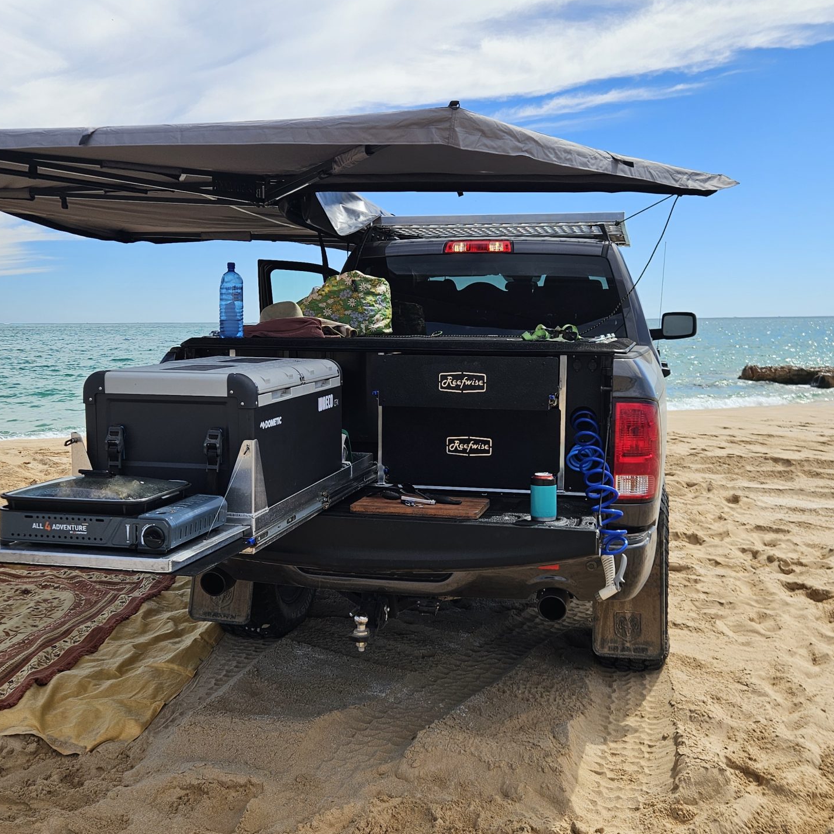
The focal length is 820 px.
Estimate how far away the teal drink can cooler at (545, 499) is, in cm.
299.4
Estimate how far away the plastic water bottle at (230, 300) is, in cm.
387.5
